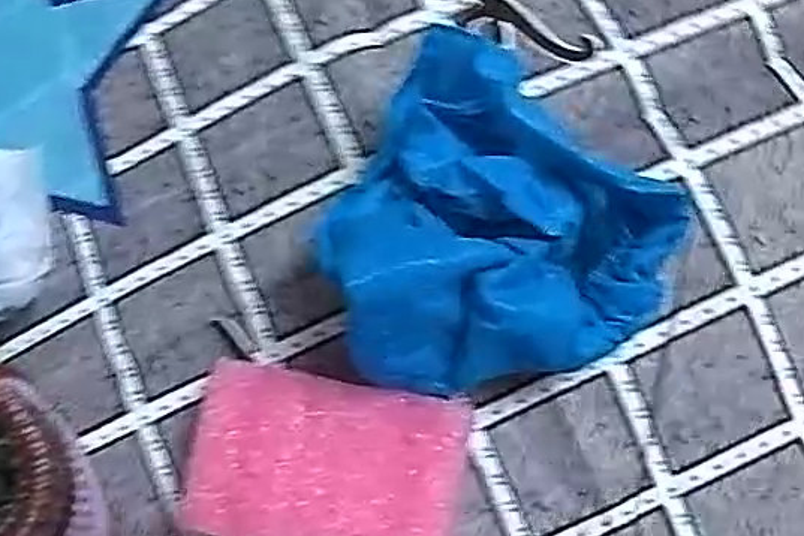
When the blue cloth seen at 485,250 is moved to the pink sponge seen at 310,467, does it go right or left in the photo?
Left.
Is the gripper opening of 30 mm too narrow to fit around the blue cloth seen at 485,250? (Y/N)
Y.
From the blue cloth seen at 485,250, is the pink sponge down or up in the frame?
Down.
